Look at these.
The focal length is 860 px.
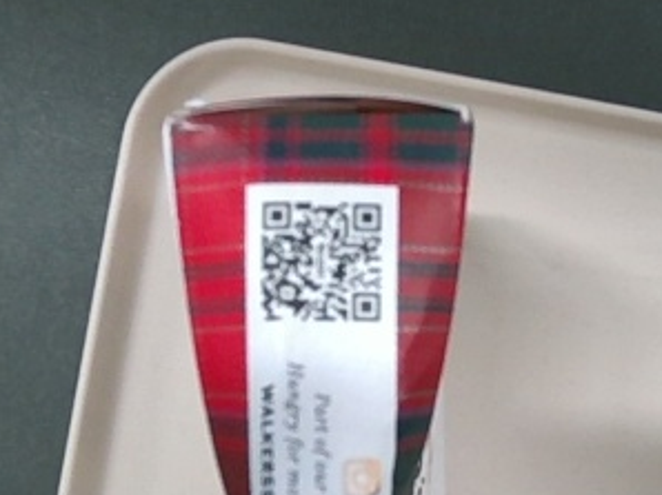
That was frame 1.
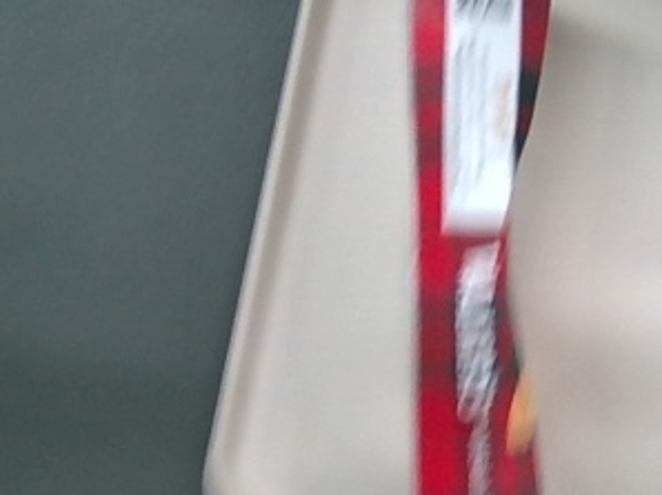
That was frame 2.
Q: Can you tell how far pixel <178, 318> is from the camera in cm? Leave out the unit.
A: 35.4
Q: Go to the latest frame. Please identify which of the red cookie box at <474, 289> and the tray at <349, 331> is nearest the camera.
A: red cookie box
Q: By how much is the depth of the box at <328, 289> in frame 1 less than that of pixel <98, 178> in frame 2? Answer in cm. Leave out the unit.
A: 24.8
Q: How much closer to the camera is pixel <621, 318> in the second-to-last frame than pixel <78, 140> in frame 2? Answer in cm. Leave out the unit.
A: 9.7
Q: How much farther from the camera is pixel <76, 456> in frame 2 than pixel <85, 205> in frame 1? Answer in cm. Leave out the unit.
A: 10.3
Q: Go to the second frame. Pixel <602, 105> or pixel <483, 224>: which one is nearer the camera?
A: pixel <483, 224>
